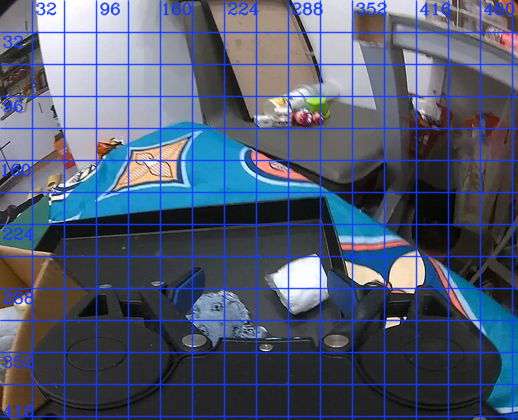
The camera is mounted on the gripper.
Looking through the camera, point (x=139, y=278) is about 9.1 inches away.
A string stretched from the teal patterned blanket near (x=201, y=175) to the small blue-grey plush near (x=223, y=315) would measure 9.7 inches.
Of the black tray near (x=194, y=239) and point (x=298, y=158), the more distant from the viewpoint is point (x=298, y=158).
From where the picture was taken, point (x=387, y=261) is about 8.6 inches away.
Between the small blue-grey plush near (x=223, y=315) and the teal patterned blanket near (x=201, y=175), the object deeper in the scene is the teal patterned blanket.
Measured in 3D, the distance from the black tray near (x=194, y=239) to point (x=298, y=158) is 9.9 inches.
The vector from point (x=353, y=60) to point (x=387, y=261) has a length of 26.9 inches.
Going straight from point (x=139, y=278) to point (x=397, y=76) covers 14.6 inches.
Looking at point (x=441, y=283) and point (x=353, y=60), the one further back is point (x=353, y=60).
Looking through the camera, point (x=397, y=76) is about 8.5 inches away.
